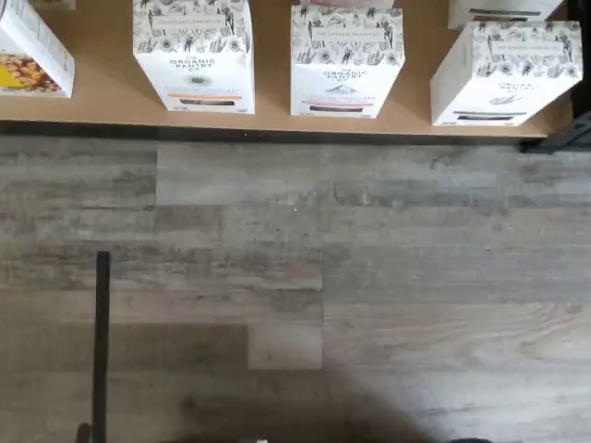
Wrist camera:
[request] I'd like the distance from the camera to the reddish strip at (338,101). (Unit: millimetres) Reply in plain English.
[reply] About 702 millimeters from the camera.
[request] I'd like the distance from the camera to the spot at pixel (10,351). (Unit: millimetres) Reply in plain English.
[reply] About 789 millimeters from the camera.
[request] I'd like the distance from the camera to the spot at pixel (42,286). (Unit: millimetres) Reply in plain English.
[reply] About 803 millimeters from the camera.
